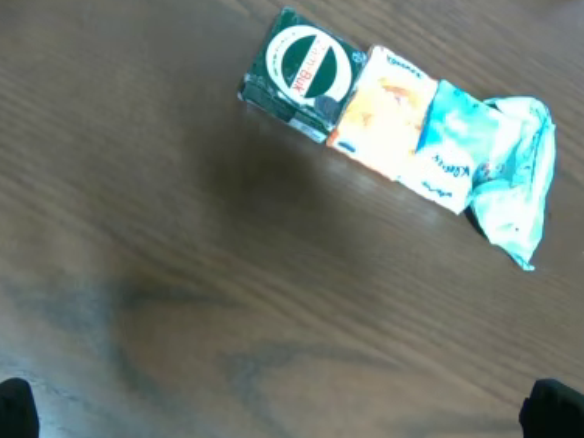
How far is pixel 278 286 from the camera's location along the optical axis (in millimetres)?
292

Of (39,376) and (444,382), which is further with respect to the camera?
(444,382)

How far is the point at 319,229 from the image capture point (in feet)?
1.017

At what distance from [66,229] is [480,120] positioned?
25.8 centimetres

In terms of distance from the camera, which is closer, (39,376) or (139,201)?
(39,376)

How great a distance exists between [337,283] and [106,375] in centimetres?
13.9

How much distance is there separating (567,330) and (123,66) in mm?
338

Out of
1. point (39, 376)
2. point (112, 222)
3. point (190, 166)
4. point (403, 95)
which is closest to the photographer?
point (39, 376)

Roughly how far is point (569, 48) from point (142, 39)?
1.130 ft

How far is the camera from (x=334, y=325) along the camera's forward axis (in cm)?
29.7

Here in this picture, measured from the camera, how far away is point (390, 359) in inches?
11.91

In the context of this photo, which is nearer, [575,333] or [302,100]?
[302,100]

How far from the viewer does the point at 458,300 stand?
0.329 meters

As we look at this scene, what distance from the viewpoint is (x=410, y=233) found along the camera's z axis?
330 millimetres

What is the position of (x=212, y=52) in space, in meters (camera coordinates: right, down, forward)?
(-0.051, -0.105, 0.318)

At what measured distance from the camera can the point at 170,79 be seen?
30.4cm

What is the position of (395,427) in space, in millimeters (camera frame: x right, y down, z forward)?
(60, 122, 292)

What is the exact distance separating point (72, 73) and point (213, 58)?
0.085 m

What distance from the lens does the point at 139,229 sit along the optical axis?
0.275 metres

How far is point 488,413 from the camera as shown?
1.028ft

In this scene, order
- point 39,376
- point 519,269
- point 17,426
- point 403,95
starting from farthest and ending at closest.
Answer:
point 519,269, point 403,95, point 39,376, point 17,426

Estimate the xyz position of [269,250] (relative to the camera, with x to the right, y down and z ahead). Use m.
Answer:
(-0.014, 0.019, 0.296)

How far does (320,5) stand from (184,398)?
272 millimetres
